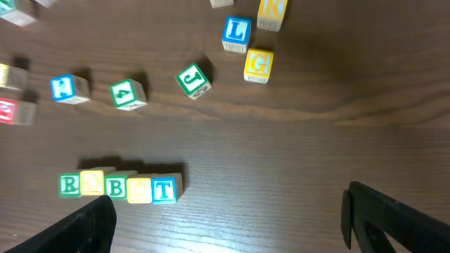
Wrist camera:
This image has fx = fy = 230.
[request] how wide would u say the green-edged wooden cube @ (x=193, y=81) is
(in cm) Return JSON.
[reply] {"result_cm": 3.0}
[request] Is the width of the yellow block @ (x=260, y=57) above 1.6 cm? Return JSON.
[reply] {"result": true}
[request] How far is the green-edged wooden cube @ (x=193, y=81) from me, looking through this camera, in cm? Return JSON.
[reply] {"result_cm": 27.1}
